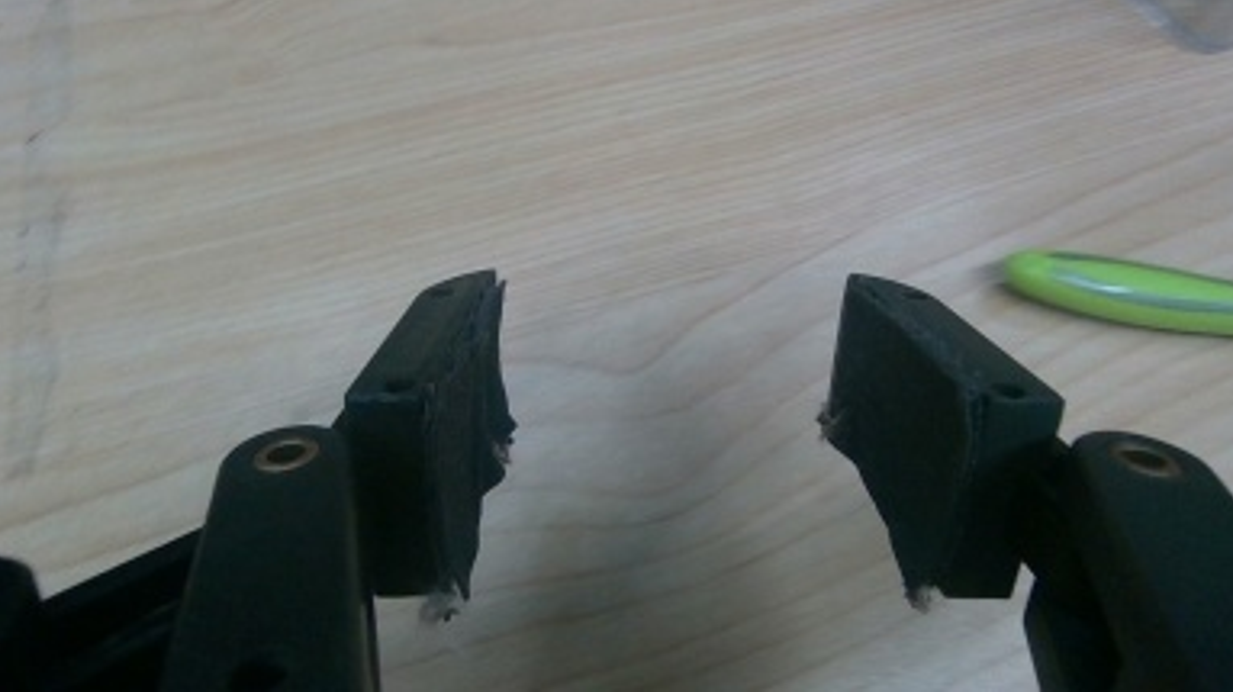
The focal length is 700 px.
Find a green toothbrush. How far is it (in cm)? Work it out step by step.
Pixel: (1134, 294)
Edges: (1141, 322), (1151, 265)
Apparent size = √((1151 - 1141)² + (322 - 265)²) = 58 px
Actual size ≈ 1.2 cm
Depth = focal length × actual size / apparent size = 700 × 1.2 / 58 = 14.5 cm
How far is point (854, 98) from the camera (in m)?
0.17
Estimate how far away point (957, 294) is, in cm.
14.5
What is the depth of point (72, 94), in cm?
18.4
